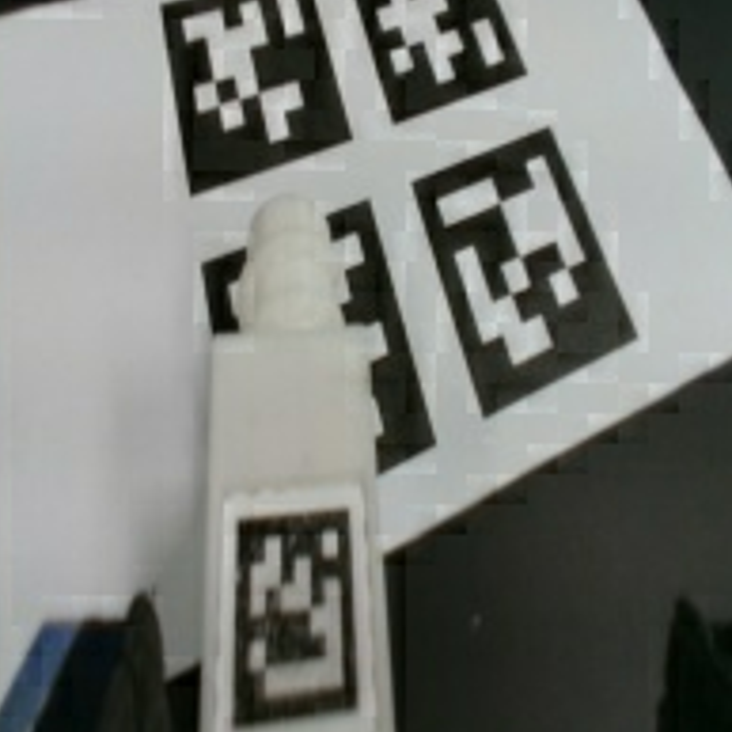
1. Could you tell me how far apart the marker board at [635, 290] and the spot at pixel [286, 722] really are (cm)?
About 12.1 centimetres
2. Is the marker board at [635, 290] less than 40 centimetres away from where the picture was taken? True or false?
True
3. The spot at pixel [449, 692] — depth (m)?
About 0.128 metres
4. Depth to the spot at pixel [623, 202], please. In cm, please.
About 17.7 centimetres
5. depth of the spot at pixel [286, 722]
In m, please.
About 0.095 metres
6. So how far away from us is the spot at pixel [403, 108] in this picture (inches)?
About 7.2 inches
